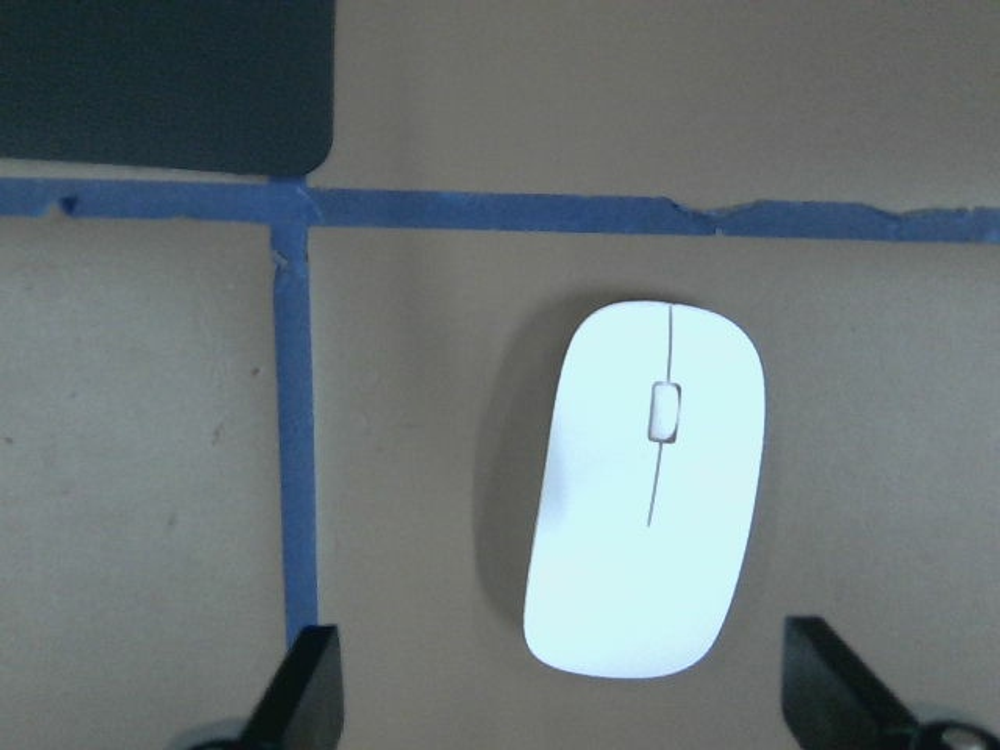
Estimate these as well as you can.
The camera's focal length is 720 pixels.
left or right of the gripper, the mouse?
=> right
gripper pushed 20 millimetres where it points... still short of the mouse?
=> yep
